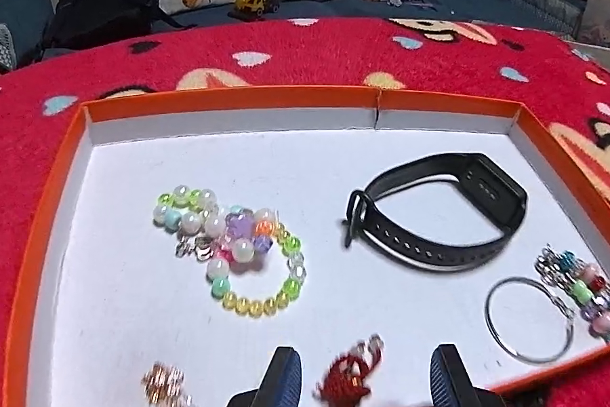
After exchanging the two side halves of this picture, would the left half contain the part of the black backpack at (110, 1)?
no
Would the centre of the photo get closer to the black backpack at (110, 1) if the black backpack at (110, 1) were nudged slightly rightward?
yes
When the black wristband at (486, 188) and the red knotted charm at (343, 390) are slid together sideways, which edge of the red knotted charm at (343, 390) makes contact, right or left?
right
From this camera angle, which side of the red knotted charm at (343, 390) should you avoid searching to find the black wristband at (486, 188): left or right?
left
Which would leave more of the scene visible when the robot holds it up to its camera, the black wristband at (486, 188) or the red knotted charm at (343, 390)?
the red knotted charm
